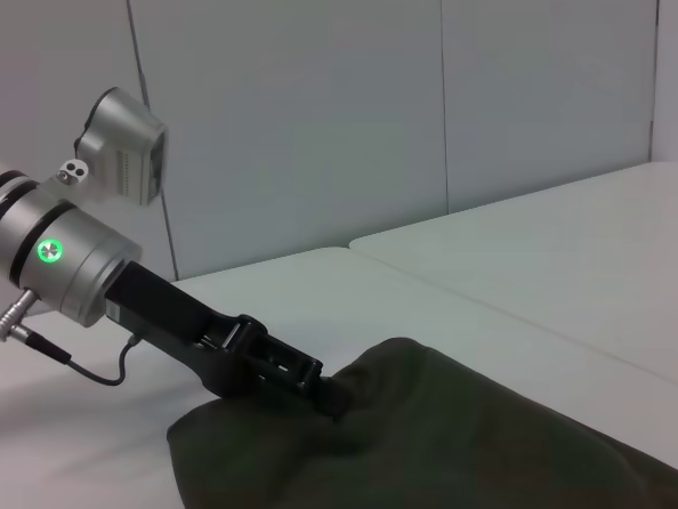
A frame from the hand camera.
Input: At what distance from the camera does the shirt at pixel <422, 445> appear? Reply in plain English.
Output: I'd say 41.7 centimetres.
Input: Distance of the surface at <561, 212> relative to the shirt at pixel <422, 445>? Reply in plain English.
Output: Around 57.9 centimetres.
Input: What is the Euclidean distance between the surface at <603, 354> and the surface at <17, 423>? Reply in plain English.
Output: approx 43.6 centimetres
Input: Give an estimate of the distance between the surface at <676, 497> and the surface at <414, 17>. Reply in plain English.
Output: Approximately 66.9 centimetres.
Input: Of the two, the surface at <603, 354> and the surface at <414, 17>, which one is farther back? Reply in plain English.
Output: It would be the surface at <414, 17>.
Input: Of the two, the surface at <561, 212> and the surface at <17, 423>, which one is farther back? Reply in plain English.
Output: My answer is the surface at <561, 212>.
